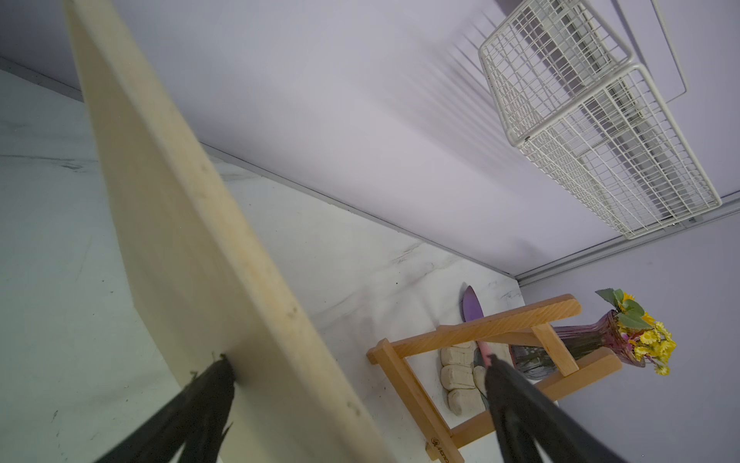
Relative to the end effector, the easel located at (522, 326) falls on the right.
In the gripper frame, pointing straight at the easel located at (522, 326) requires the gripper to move down.
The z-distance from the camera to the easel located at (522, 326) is 314 millimetres.
